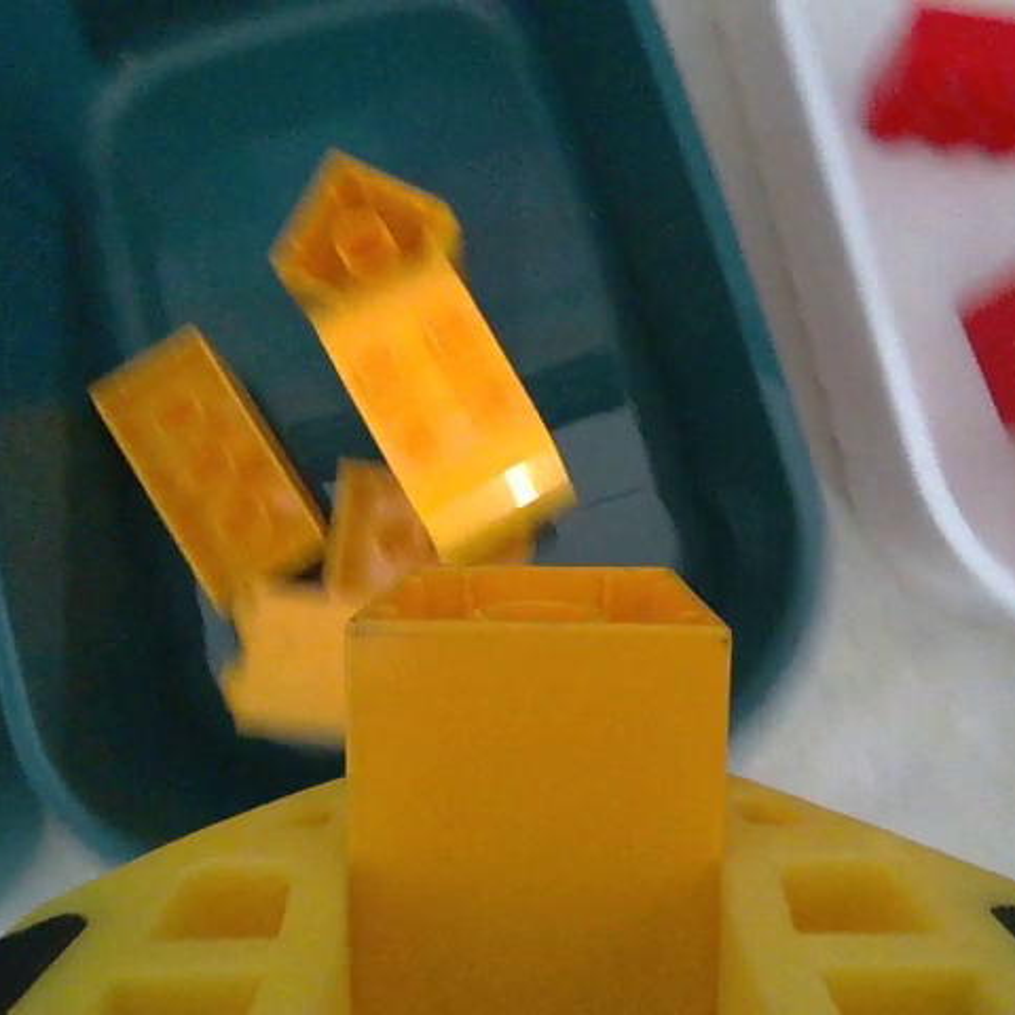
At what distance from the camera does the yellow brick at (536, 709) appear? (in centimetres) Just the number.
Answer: 6.4
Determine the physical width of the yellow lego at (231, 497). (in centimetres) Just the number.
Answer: 3.2
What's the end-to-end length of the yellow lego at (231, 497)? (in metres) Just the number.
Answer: 0.066
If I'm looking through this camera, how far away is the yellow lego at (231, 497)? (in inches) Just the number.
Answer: 8.0
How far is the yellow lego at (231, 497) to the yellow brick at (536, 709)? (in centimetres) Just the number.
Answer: 15.9
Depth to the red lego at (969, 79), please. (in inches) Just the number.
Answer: 8.3
